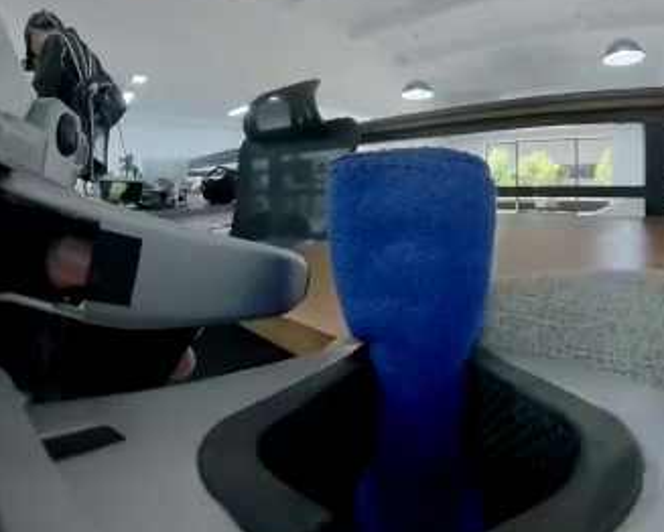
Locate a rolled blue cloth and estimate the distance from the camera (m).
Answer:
(411, 346), 0.092 m

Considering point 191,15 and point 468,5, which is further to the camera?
point 191,15

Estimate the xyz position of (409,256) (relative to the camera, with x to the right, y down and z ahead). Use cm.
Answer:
(2.2, -0.2, 8.7)

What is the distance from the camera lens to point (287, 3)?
3517 mm

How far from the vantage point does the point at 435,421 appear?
0.321ft

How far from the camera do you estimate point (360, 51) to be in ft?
14.854

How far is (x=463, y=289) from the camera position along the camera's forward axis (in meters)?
0.088

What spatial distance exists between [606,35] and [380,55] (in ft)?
12.723

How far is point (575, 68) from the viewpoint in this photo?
341.6cm

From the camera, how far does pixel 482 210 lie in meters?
0.084

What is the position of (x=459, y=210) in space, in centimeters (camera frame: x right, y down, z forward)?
(3.7, -1.6, 8.3)

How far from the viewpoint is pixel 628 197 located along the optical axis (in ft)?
1.479

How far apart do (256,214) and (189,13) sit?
4.265 meters

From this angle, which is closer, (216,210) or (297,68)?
(216,210)

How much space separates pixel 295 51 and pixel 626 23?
17.081 feet

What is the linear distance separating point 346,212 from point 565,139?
6.925 m

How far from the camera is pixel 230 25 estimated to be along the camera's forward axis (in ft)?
12.055

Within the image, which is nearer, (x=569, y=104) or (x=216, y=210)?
(x=569, y=104)
